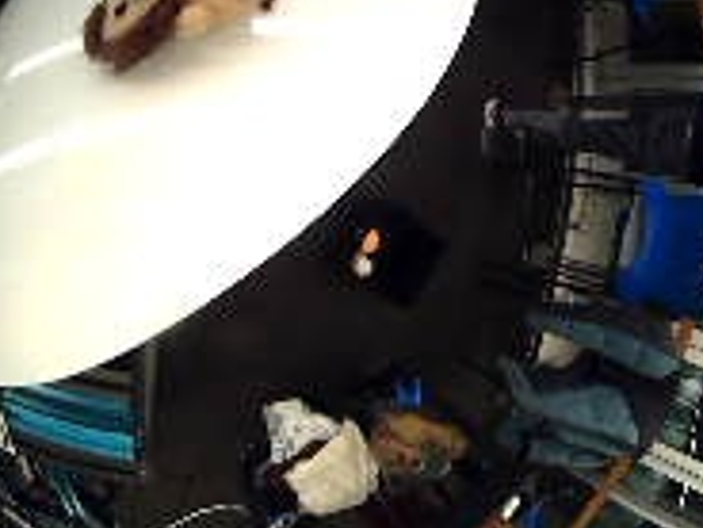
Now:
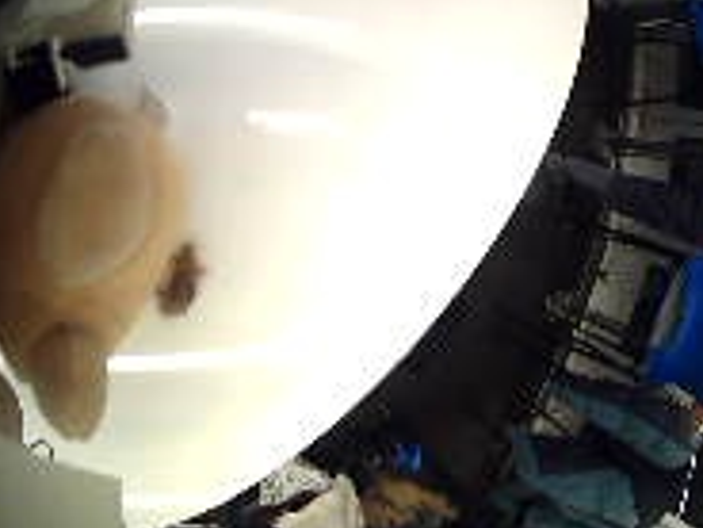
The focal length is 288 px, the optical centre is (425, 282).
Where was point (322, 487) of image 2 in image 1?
[330, 433]
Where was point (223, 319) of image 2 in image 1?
[275, 116]
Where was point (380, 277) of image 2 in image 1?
[358, 105]
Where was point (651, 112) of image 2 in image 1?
[606, 73]
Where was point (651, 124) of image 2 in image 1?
[607, 83]
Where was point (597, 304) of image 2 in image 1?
[574, 252]
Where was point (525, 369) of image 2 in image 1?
[512, 319]
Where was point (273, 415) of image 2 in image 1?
[295, 184]
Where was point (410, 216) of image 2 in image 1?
[372, 75]
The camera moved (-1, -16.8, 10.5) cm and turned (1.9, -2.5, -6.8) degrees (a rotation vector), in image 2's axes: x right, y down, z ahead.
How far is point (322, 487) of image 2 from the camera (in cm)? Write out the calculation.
Same point in image 1: (330, 433)
Lens distortion: too large to triangulate
Depth ≈ 81.2 cm
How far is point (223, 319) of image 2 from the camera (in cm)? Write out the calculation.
Same point in image 1: (275, 116)
Lens distortion: too large to triangulate
Depth ≈ 11.6 cm
